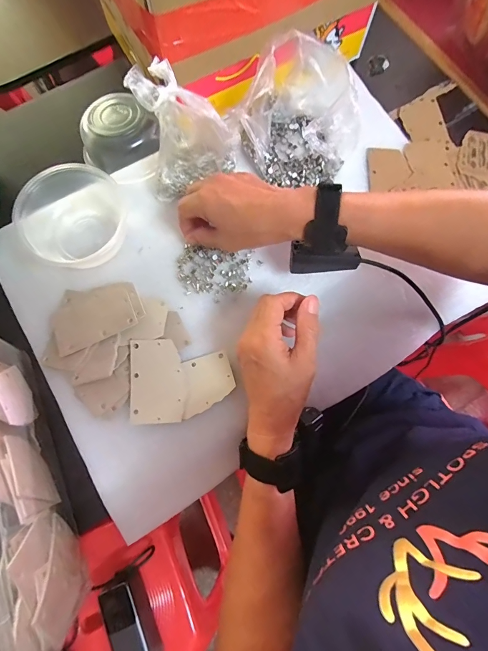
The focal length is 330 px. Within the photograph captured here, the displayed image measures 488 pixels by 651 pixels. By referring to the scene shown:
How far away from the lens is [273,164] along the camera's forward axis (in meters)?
0.402

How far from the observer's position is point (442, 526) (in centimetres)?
20.9

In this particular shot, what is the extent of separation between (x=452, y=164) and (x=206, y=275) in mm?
350

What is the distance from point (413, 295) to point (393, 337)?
54mm

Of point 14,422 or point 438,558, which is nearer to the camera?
point 438,558

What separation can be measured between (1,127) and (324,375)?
19.76 inches

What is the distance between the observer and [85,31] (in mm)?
537

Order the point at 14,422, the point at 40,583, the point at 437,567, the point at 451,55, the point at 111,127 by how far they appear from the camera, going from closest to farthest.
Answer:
the point at 437,567 < the point at 40,583 < the point at 14,422 < the point at 111,127 < the point at 451,55

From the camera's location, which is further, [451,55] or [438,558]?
[451,55]

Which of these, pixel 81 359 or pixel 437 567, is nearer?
pixel 437 567

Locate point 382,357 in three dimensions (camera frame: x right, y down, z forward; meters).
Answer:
(0.156, 0.036, 0.372)

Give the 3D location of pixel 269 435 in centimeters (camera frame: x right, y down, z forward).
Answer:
(2.3, 9.9, 29.7)

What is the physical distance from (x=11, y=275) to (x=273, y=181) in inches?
12.68

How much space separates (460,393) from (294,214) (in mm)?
1100

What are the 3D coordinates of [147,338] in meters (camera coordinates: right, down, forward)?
(-0.101, 0.013, 0.345)

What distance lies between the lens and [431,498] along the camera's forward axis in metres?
0.231

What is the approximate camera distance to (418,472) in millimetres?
261

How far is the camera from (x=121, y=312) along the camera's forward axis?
345 millimetres

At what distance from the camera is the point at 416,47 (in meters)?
0.519

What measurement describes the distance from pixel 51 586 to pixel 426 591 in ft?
0.858

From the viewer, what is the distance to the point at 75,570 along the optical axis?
0.287 m

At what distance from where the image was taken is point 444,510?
21.8cm

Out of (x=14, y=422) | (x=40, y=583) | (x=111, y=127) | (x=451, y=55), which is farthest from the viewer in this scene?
(x=451, y=55)
